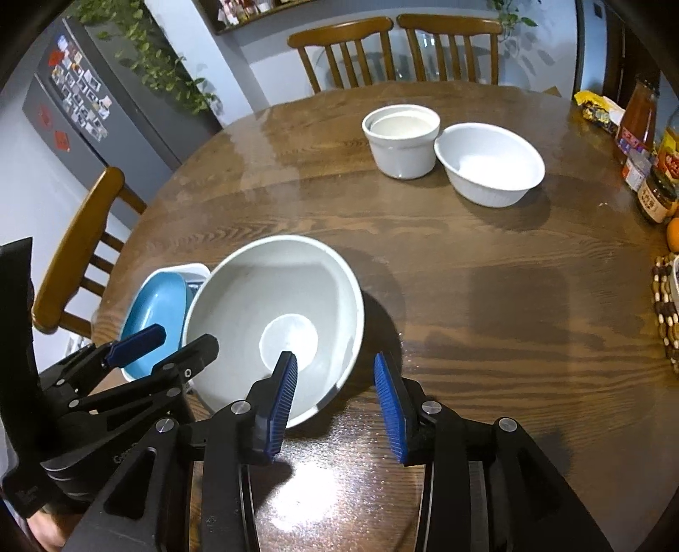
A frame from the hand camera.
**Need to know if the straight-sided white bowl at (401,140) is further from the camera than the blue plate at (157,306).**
nope

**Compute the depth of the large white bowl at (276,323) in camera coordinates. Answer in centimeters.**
I'd say 22.4 centimeters.

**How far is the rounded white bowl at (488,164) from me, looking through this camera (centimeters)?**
I'd estimate 23.2 centimeters.

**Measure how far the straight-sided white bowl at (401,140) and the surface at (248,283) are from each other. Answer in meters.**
0.188 meters

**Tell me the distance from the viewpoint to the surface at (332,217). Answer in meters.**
The depth is 0.264 meters.

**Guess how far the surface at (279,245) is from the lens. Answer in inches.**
That's 7.6 inches.

